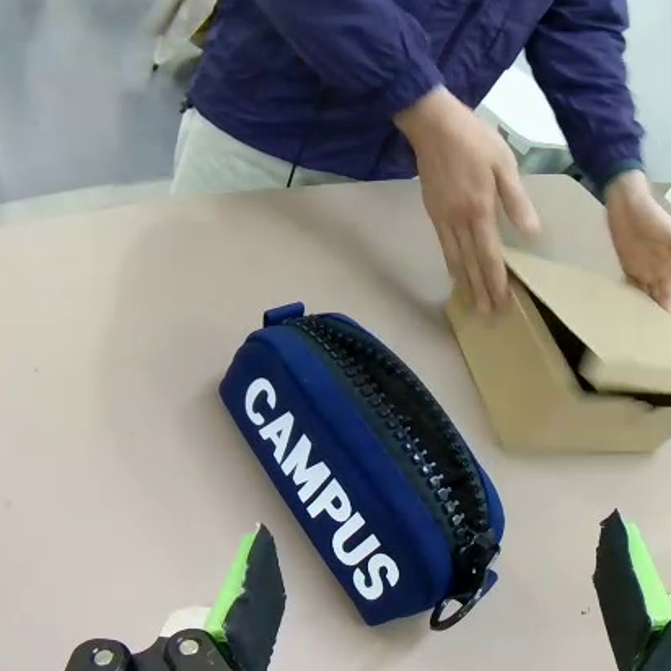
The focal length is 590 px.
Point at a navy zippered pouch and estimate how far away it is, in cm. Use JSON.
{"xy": [368, 461], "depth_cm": 32.2}
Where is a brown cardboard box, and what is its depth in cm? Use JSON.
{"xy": [585, 367], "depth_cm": 45.9}
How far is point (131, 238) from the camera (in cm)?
45.4
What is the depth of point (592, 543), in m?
0.490
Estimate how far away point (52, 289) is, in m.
0.384
